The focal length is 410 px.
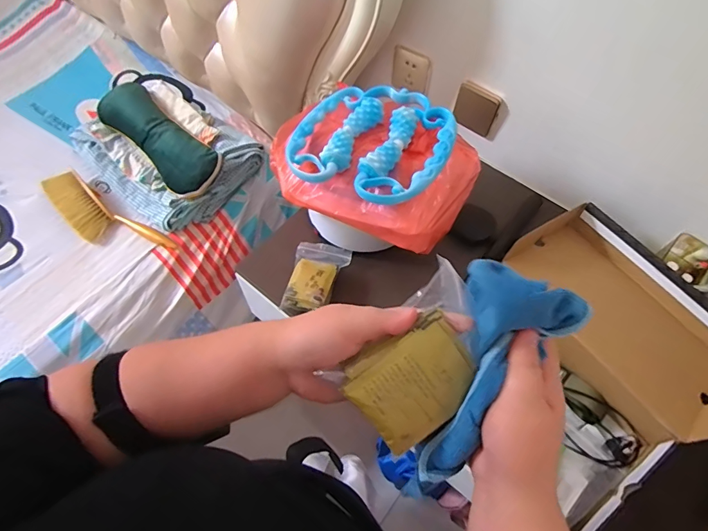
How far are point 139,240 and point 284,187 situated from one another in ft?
1.772

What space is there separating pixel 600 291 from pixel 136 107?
1154mm

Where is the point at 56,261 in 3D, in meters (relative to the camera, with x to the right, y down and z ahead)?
(-0.691, -0.010, 0.953)

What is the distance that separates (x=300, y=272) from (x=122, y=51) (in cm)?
116.5

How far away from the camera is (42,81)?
1247 mm

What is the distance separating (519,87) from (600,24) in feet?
0.529

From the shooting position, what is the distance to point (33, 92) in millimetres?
1227

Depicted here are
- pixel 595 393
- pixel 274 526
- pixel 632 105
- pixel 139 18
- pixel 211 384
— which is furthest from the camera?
pixel 139 18

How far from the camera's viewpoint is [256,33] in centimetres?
87.3

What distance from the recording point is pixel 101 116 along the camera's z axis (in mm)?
1118

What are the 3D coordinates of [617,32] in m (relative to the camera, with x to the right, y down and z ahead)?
(0.473, -0.418, 0.734)

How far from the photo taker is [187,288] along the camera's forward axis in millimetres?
979

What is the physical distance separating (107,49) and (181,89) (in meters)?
0.330

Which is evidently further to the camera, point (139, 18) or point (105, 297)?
point (139, 18)

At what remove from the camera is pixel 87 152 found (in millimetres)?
1109

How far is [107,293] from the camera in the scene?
0.920 metres

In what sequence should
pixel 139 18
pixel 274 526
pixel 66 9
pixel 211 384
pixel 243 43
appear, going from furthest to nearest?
1. pixel 66 9
2. pixel 139 18
3. pixel 243 43
4. pixel 274 526
5. pixel 211 384

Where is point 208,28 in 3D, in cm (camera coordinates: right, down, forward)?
(-33.6, -54.8, 94.8)

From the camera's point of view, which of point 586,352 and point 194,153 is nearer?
point 586,352

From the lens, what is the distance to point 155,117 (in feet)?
3.481

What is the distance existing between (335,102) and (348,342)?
502 millimetres

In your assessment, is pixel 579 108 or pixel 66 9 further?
pixel 66 9

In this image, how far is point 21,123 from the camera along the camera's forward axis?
3.885 ft
